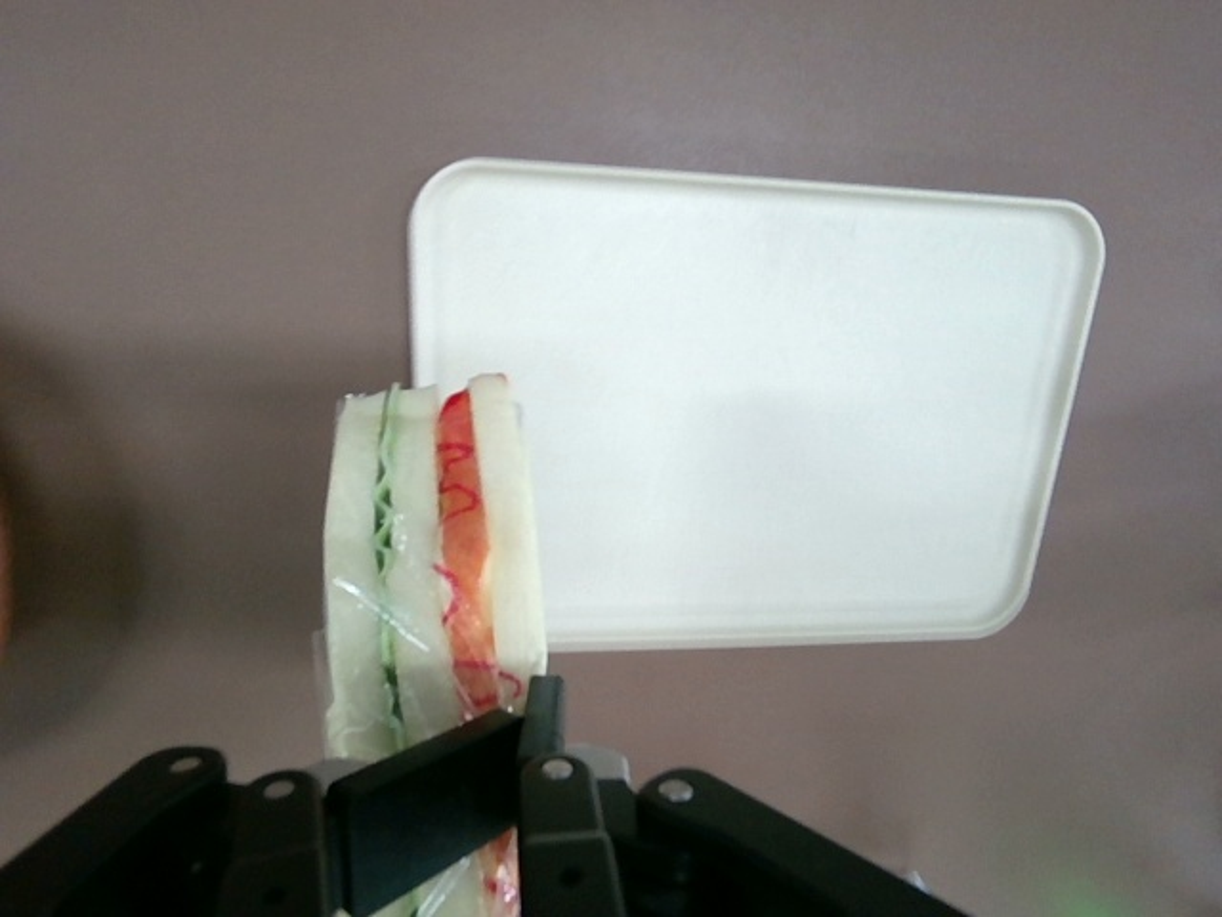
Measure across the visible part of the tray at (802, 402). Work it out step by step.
Real size: about 27.2 cm
Edge pixels: (727, 645), (761, 180)
Size in pixels = sqrt((761 - 727)^2 + (645 - 180)^2) = 466 px
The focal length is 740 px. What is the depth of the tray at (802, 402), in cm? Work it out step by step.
Depth = focal length * real size / size in pixels = 740 * 27.2 / 466 = 43.2 cm
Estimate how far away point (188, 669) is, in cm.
42.4
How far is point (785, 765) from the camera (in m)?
0.496
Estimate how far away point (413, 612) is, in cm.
15.0
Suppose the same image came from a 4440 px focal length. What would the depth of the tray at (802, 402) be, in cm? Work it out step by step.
Depth = focal length * real size / size in pixels = 4440 * 27.2 / 466 = 259.2 cm
